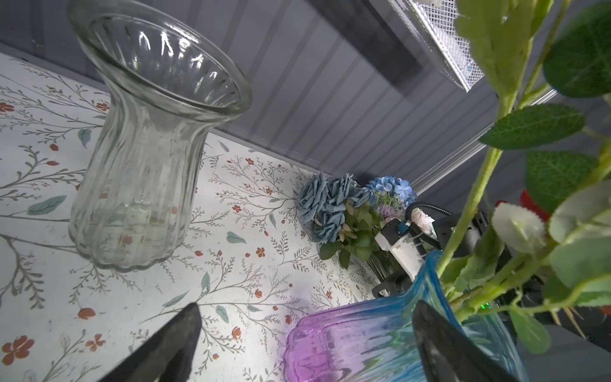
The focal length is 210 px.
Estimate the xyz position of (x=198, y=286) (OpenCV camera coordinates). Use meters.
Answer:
(-0.132, 0.109, 0.262)

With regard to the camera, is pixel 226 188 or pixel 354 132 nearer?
pixel 226 188

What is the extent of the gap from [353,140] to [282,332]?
1.541 ft

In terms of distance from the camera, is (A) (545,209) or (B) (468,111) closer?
(A) (545,209)

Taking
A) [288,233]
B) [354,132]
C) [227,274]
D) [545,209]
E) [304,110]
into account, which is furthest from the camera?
[354,132]

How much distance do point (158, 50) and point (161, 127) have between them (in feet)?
0.22

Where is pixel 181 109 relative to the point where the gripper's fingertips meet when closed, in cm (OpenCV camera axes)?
(-6.8, -9.3, 2.4)

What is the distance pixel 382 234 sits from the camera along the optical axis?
371 millimetres

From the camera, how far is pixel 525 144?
0.12 meters

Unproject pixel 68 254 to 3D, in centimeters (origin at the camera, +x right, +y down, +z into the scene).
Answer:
(-23.4, 5.8, 21.0)

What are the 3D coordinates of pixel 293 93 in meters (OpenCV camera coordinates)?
(-0.028, -0.197, 0.461)

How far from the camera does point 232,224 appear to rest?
341 mm

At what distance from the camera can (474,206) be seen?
156 mm

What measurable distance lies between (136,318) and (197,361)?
74 millimetres

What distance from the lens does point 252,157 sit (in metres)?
0.47

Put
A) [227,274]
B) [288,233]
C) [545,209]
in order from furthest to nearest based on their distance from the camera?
[288,233] → [227,274] → [545,209]

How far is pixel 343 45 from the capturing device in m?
0.41

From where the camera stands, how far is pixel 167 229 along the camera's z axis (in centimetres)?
21.2

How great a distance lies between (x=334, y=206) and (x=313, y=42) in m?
0.29

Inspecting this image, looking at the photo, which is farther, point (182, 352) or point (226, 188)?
point (226, 188)

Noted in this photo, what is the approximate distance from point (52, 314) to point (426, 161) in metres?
0.87

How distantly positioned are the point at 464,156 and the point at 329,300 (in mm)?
673

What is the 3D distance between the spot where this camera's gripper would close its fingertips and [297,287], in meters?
0.27

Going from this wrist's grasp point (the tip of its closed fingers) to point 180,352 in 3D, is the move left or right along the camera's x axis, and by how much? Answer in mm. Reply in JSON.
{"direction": "left", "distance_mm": 47}

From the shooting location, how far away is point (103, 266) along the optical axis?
22.0cm

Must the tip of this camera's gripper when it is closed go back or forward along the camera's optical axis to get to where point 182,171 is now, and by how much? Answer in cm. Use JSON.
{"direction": "forward", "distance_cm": 8.1}

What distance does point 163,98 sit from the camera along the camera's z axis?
0.11 m
